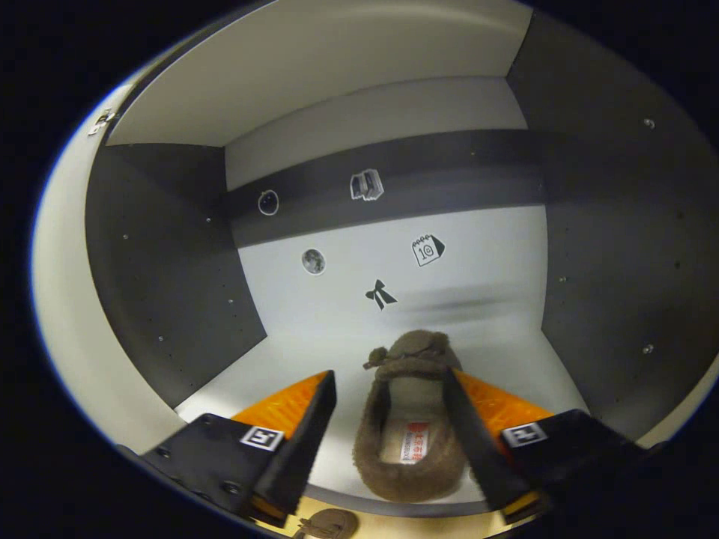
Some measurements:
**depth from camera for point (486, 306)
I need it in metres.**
0.29 m

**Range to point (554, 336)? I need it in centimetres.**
22 cm

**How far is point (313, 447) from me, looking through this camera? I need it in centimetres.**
8 cm

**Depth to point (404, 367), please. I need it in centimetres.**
17 cm

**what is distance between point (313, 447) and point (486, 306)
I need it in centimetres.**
29 cm

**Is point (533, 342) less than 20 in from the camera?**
Yep

